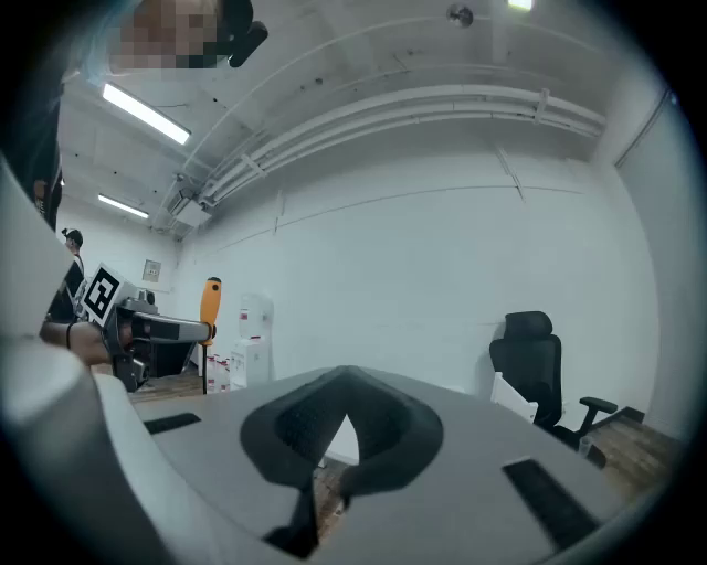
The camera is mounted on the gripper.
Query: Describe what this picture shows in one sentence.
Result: A fisheye view from a gripper shows a white-walled room with a black office chair on the right, a white water dispenser against the wall, and an orange-handled screwdriver held by another gripping device on the left.
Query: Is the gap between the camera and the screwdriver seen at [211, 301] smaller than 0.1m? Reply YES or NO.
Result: NO
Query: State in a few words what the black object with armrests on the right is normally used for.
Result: Sitting on, usually at a desk
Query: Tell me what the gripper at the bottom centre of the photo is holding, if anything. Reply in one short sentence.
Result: The gripper at the bottom centre isn't holding anything.
